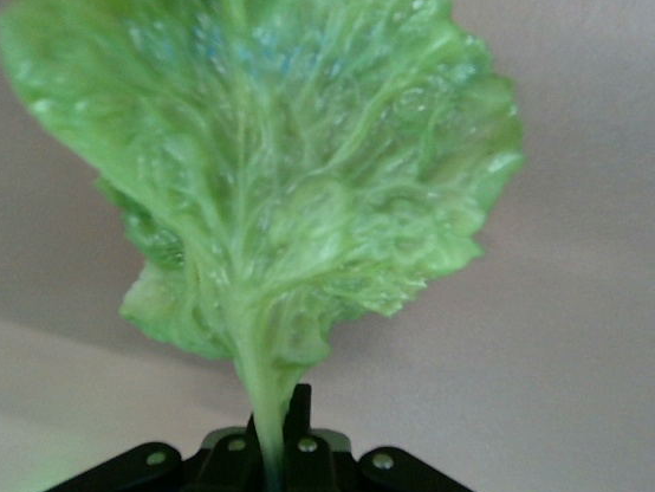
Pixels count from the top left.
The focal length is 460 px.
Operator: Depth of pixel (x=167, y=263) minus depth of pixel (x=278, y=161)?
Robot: Around 2.4 centimeters
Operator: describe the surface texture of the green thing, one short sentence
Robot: It's crinkled and shiny, with pale veins branching out across it.
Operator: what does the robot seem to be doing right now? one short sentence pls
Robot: The gripper seems to be holding a leafy green by its stem.
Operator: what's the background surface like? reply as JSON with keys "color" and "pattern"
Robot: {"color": "light grayish beige", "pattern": "plain"}
